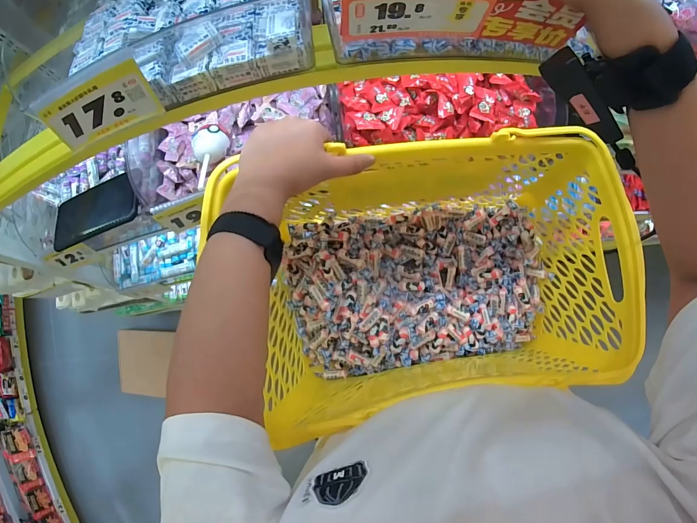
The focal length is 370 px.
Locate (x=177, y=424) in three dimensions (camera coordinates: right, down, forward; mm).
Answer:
(-119, 104, 214)

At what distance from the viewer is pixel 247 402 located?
10.06 inches

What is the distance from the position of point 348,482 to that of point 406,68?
309mm

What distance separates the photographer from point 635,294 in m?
0.341

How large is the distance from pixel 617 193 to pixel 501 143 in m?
0.158

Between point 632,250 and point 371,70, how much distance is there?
1.150 ft

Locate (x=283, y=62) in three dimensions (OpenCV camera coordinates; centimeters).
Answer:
(-5.4, -15.5, 25.7)

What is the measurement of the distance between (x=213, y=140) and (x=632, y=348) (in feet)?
1.826

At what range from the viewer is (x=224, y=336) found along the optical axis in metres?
0.255

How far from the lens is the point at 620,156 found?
21.9 cm

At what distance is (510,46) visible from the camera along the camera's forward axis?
252 millimetres

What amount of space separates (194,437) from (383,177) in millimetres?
331

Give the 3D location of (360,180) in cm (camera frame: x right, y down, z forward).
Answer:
(1.3, -9.5, 43.1)

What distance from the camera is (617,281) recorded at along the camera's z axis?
37.4 cm

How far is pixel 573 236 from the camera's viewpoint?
1.491ft

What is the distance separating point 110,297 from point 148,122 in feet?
2.658

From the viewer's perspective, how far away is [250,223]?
31.3 centimetres

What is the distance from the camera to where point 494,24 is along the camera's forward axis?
217mm
